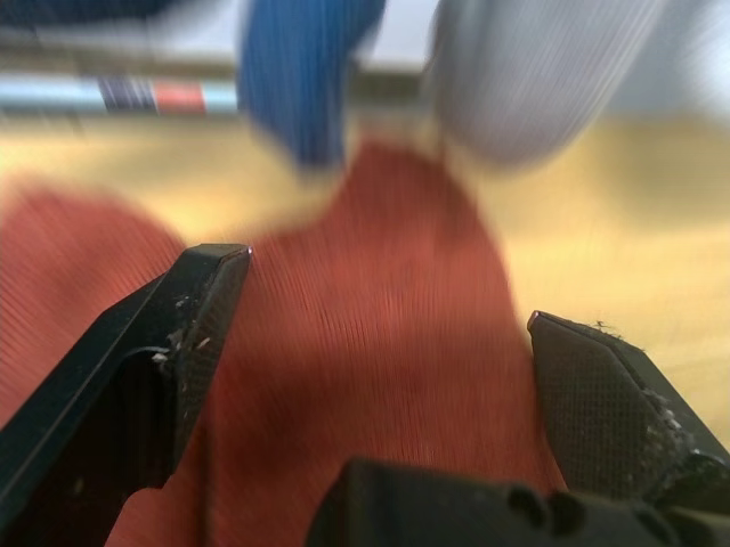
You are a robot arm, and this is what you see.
Given the surface at (646, 431) and the rust-red ankle sock seen at (376, 375), return the one closer to the camera. Reply in plain English.
The surface at (646, 431), by the look of it.
What's the depth to the surface at (121, 223) (cm)? Reply in plain English.
10.6 cm or so.
How far back from the lens is the surface at (374, 264) (cm)? Reply in plain English.
Maybe 10.9 cm.
